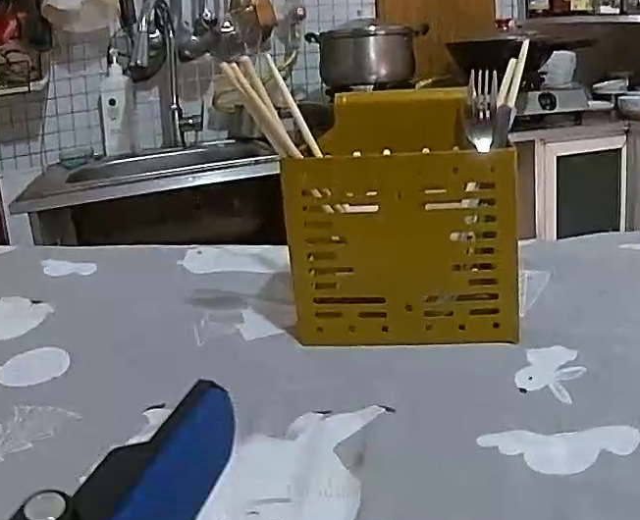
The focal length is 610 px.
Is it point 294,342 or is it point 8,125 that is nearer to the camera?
point 294,342

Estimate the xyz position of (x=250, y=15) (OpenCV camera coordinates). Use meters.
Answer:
(-0.217, -0.664, 1.582)

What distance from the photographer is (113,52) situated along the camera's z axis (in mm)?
1534

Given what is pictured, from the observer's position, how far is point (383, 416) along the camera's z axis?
1.045 ft

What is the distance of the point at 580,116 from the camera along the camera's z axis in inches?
60.09

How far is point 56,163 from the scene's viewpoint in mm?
1563

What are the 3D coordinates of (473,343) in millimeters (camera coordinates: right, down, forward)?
(99, 56, 386)

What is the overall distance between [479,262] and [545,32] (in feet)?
6.06

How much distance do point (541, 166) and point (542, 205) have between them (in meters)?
0.10

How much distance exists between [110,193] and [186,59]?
59.1 cm

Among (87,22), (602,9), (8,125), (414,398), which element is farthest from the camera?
(602,9)

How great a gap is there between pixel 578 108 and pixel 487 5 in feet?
1.95

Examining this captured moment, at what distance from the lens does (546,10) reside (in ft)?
6.00

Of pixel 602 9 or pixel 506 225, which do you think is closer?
pixel 506 225

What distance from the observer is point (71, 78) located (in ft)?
5.08

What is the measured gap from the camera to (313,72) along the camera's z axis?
1.73 meters

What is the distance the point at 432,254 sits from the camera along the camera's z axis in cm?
38.1

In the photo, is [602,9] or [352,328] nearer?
[352,328]

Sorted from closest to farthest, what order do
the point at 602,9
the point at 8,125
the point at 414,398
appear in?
the point at 414,398, the point at 8,125, the point at 602,9

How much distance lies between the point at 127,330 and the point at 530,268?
335 mm

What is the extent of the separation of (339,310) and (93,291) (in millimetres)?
267

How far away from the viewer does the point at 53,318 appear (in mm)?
490

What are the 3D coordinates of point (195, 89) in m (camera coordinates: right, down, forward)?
(-0.359, -0.456, 1.614)
